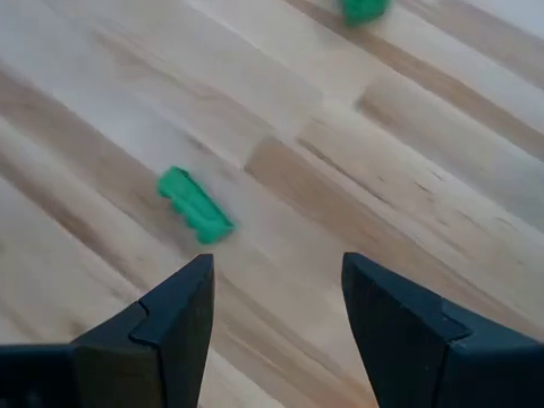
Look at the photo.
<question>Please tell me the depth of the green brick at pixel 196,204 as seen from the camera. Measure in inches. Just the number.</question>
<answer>10.9</answer>
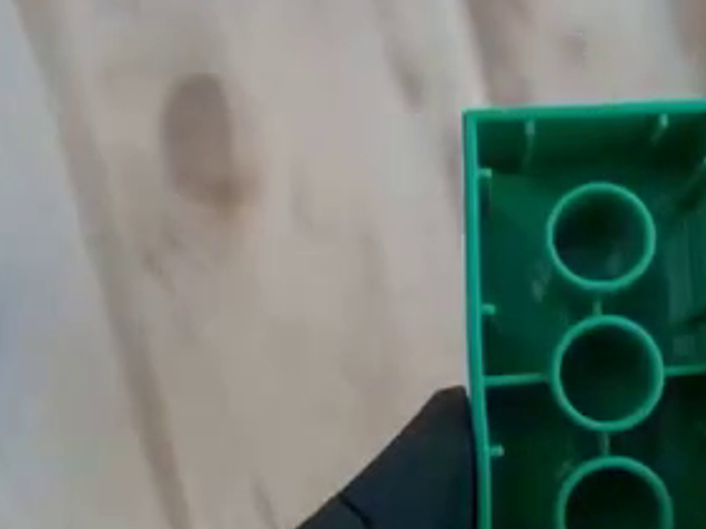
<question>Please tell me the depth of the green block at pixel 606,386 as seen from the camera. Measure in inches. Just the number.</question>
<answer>3.6</answer>
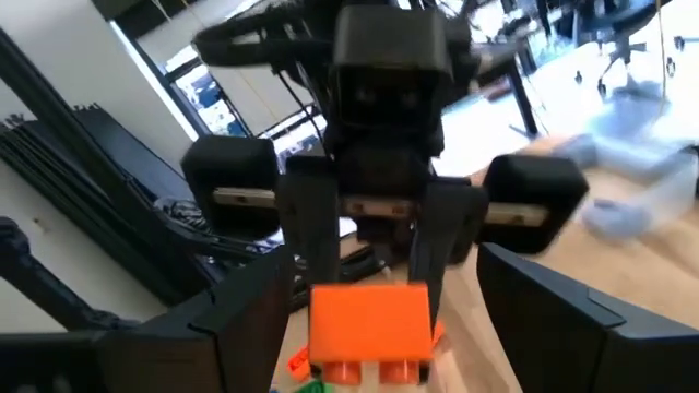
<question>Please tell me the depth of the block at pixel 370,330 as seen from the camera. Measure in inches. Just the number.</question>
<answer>3.6</answer>
